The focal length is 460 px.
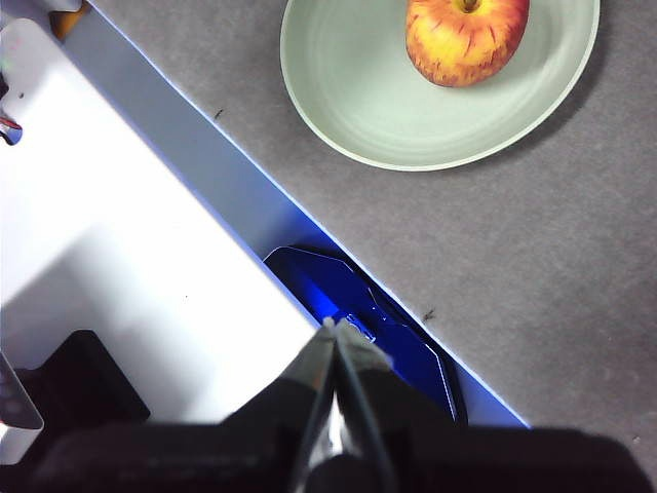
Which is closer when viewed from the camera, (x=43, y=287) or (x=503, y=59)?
(x=503, y=59)

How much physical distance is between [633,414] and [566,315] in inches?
2.43

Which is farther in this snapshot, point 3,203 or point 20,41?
point 20,41

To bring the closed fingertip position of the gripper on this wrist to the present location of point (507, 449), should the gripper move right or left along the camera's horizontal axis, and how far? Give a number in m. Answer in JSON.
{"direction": "right", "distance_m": 0.020}

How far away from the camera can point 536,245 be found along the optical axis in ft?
0.921

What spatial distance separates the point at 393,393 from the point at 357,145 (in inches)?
9.62

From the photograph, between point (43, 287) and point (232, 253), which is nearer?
point (232, 253)

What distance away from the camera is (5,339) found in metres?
0.382

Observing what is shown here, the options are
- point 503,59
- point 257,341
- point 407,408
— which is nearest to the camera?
point 407,408

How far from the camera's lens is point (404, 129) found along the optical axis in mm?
314

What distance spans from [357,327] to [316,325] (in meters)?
0.670

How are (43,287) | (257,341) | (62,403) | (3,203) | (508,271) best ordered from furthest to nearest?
(3,203) → (43,287) → (62,403) → (257,341) → (508,271)

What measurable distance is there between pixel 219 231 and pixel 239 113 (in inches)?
3.62

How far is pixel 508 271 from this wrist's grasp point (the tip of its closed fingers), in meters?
0.182

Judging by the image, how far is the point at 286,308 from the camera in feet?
1.032

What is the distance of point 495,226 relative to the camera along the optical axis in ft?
0.949

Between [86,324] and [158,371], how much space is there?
0.075 m

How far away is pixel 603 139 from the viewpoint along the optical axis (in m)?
0.280

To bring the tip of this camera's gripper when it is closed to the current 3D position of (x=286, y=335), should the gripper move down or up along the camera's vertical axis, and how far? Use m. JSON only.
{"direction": "down", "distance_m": 0.035}

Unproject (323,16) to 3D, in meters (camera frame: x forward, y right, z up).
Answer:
(0.346, -0.010, 0.170)

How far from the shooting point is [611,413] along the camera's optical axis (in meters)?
0.257

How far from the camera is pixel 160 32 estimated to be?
15.10 inches

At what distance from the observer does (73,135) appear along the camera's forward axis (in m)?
0.393

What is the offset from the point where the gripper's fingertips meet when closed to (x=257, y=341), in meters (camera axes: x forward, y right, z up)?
(0.183, -0.054, -0.040)

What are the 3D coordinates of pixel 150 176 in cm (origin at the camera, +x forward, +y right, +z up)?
(36.3, -14.6, 5.4)

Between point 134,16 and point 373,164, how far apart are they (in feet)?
0.841

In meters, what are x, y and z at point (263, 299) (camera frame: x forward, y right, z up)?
(0.320, -0.051, -0.038)
